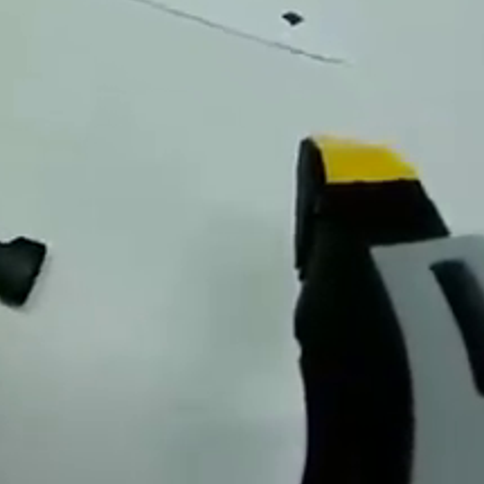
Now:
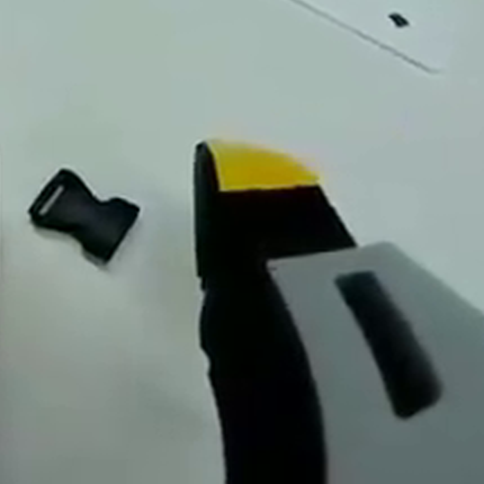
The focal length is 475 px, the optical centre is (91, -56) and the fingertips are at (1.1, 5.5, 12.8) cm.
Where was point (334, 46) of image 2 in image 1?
[227, 52]
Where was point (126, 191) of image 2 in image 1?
[29, 231]
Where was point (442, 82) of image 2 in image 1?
[347, 72]
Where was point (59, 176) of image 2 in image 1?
out of view
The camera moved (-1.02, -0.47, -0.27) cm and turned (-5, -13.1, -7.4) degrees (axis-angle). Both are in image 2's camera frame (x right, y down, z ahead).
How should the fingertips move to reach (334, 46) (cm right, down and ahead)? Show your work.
In image 1: (227, 52)
Lens distortion: too large to triangulate
Depth by eye: about 19.0 cm
Right of the camera: about 10.9 cm
Down from the camera: about 4.6 cm
Offset = (right, down, depth) - fingertips = (10.9, 4.6, 19.0) - (1.1, 5.5, 12.8) = (9.8, -0.9, 6.2) cm
Between the fingers? no
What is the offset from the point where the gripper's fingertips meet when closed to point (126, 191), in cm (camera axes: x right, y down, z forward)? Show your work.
In image 1: (29, 231)
Lens distortion: too large to triangulate
Depth by eye: about 13.6 cm
Right of the camera: about 1.1 cm
Down from the camera: about 7.9 cm
Offset = (right, down, depth) - fingertips = (1.1, 7.9, 13.6) - (1.1, 5.5, 12.8) = (0.0, 2.4, 0.8) cm
Between the fingers? no
